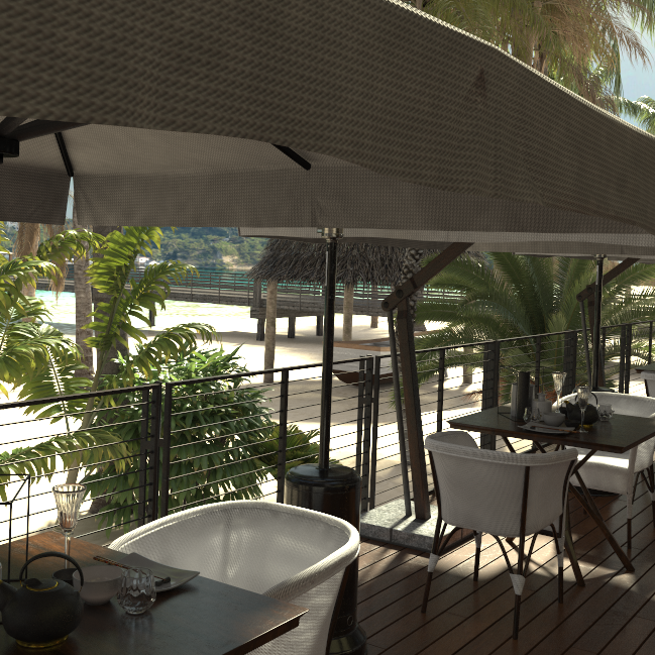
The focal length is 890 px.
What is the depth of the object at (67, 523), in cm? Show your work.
Edge pixels: (56, 485), (68, 553)
Actual size ≈ 17.1 cm
Apparent size = sqrt((68 - 56)^2 + (553 - 485)^2) = 69 px
Distance from the camera = focal length * actual size / apparent size = 890 * 17.1 / 69 = 220.6 cm
